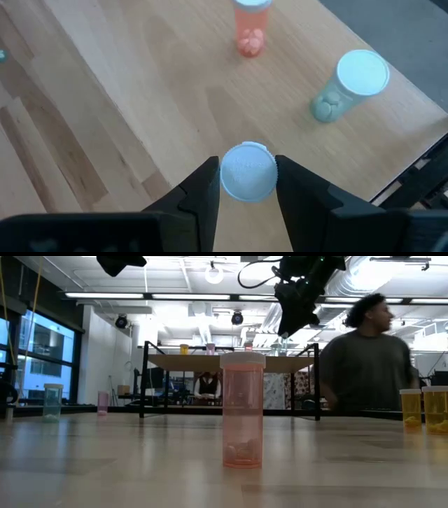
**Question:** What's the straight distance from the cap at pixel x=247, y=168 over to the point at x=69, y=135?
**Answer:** 0.351 meters

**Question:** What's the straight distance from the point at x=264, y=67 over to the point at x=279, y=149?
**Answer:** 0.068 meters

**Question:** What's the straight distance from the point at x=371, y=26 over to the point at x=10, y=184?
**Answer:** 1.596 meters

